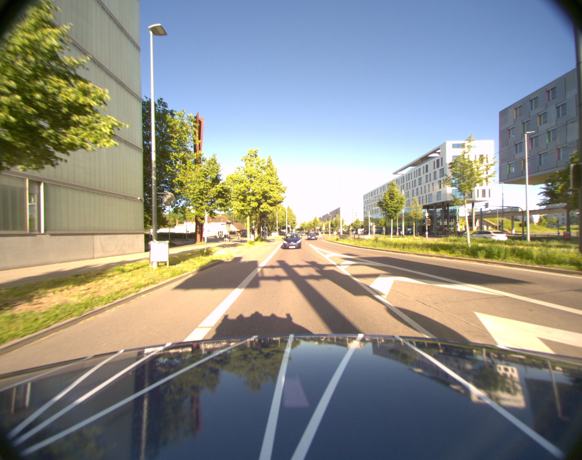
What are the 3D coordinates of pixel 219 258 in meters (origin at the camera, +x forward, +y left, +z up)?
(12.86, 4.56, -1.63)

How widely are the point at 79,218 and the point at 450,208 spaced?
86.3 metres

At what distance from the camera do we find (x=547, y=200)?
26.2 metres

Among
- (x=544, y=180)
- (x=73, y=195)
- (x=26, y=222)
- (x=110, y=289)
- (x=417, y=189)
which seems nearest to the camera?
(x=110, y=289)

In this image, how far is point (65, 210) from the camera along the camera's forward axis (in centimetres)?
978

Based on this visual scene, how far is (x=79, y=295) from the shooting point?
535 cm

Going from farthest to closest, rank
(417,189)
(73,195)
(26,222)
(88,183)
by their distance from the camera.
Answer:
(417,189) → (88,183) → (73,195) → (26,222)

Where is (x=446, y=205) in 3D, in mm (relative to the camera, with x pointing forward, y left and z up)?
(73490, -55309, 9701)

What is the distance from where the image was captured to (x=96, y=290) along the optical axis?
596 cm

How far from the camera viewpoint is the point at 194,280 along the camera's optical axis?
25.1 feet

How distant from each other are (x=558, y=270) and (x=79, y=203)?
19.9 metres

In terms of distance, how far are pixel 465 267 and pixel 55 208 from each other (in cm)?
1794

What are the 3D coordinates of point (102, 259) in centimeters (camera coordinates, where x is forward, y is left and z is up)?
(1151, 1070, -152)

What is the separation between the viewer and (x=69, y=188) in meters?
9.87

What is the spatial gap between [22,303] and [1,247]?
5.35m

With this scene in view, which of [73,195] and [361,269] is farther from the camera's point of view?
[73,195]

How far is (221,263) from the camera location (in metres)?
11.4

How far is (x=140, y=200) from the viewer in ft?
47.6

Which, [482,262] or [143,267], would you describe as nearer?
[482,262]

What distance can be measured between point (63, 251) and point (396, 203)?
2486cm

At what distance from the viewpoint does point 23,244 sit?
8175 millimetres

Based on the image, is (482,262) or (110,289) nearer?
(110,289)

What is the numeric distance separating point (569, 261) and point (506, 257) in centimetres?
149
